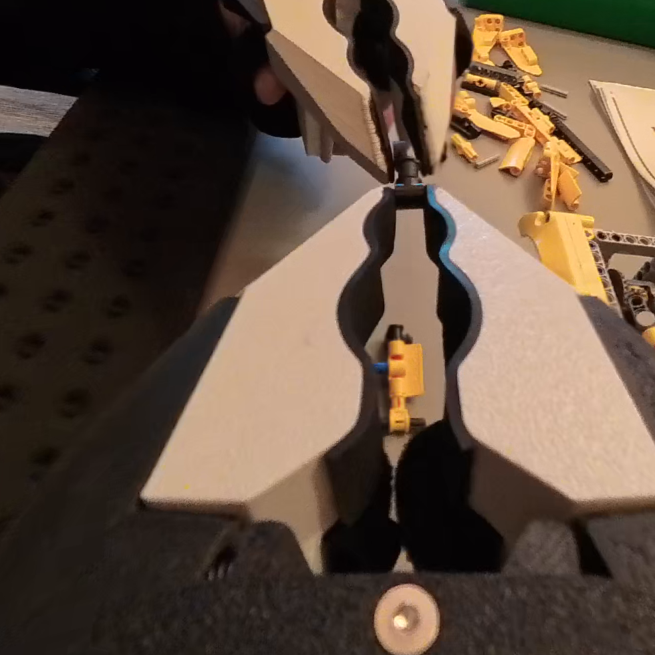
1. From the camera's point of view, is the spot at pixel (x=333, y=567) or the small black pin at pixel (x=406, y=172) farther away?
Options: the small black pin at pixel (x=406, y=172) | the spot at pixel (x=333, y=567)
the spot at pixel (x=333, y=567)
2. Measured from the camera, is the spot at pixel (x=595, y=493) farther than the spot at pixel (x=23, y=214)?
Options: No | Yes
No
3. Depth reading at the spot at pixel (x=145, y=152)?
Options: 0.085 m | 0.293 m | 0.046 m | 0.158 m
0.293 m
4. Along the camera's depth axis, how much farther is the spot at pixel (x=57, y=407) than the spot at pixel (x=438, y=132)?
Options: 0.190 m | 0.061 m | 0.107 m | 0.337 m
0.061 m
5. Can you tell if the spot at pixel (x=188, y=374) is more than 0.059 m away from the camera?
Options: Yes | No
Yes
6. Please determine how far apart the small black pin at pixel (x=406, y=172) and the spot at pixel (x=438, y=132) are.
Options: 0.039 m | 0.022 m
0.022 m
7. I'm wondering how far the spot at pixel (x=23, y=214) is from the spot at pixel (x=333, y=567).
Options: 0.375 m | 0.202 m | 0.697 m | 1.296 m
0.202 m
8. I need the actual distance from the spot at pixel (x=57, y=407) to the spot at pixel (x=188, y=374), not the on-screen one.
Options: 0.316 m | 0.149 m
0.149 m
